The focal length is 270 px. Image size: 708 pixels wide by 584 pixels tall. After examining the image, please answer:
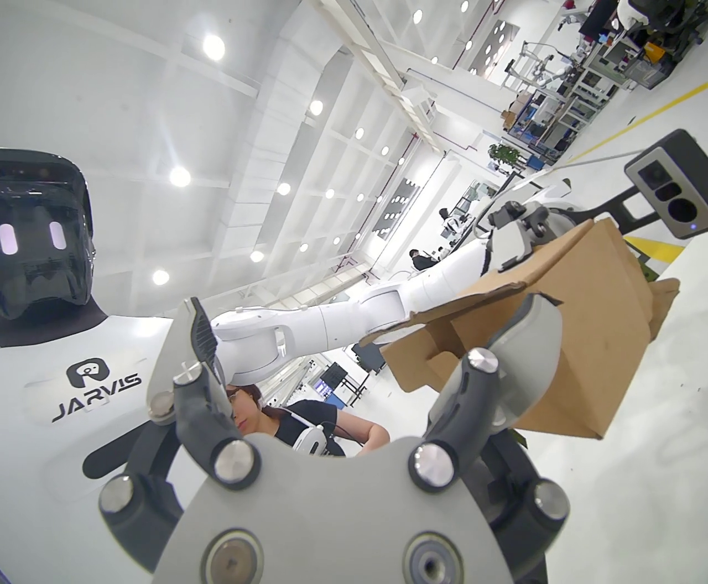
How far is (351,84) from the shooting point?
161.69 inches

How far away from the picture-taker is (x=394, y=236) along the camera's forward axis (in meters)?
5.85

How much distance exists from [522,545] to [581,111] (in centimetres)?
425.0

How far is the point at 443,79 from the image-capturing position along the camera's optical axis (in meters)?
3.65

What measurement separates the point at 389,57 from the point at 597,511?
16.764ft

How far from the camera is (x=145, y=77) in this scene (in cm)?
259.3

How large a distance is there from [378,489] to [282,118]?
443.2 cm

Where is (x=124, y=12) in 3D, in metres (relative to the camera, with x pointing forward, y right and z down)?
(2.145, -2.074, -2.469)

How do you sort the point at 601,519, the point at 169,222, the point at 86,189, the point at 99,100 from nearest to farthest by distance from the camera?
the point at 601,519
the point at 86,189
the point at 99,100
the point at 169,222

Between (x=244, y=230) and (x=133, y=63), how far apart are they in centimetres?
238.2

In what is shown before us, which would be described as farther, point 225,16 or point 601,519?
point 225,16

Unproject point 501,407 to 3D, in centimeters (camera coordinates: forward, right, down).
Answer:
(7.6, 4.6, 3.9)

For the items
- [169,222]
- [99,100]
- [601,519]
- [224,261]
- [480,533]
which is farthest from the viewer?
[224,261]

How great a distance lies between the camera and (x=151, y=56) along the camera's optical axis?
2509 mm

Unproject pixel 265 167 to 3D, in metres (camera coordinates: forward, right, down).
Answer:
(3.961, -1.238, -1.667)

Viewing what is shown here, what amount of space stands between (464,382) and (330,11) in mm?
4419

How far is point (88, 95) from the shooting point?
2346 millimetres

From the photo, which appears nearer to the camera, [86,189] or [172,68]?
[86,189]

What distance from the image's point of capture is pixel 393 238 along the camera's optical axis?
586.7cm

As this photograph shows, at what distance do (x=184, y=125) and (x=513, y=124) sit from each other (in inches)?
160.81

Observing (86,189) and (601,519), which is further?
(86,189)

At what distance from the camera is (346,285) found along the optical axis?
6.12 metres

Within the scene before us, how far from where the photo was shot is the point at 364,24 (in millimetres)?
3083
